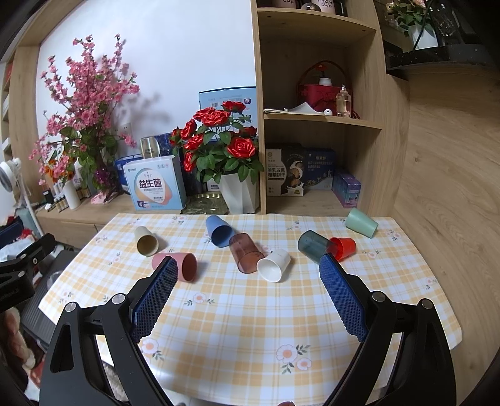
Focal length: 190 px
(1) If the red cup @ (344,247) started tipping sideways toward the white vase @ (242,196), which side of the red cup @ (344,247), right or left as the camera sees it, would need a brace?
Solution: left
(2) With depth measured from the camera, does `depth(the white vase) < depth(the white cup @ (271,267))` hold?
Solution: no
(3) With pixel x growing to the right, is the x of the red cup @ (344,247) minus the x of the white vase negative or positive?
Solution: positive
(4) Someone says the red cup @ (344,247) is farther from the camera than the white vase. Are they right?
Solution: no
